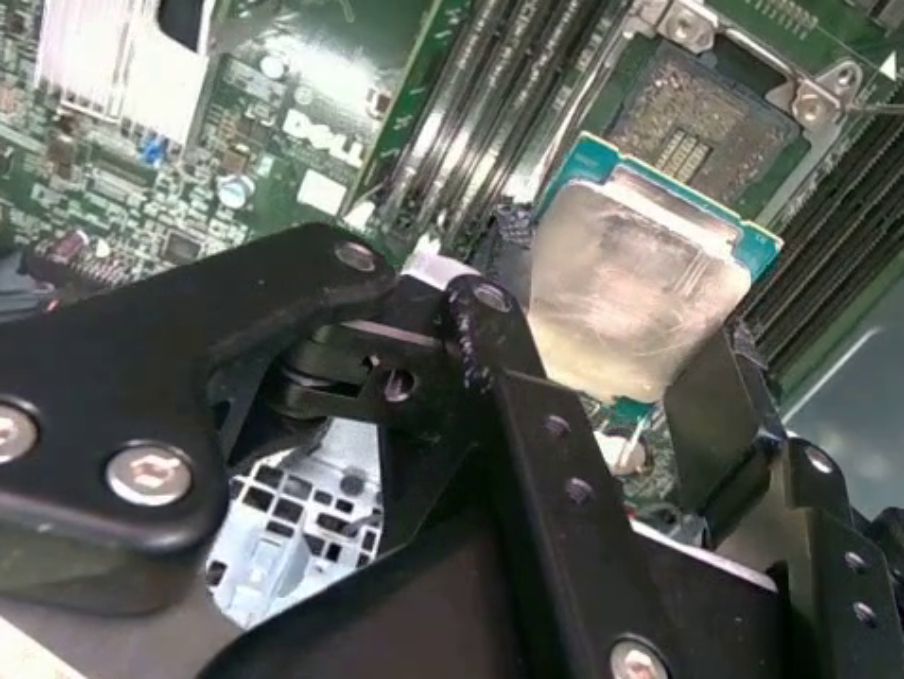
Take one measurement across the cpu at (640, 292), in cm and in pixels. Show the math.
True size ≈ 4.1 cm
Edges: (532, 232), (710, 332)
Size in the image = √((710 − 532)² + (332 − 232)²) = 204 px
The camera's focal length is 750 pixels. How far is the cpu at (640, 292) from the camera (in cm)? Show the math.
Depth = focal length × true size ÷ size in the image = 750 × 4.1 ÷ 204 = 15.1 cm
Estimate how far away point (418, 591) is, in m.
0.067
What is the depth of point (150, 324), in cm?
7.4
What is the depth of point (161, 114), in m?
0.224
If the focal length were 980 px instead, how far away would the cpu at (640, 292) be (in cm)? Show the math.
Depth = focal length × true size ÷ size in the image = 980 × 4.1 ÷ 204 = 19.7 cm
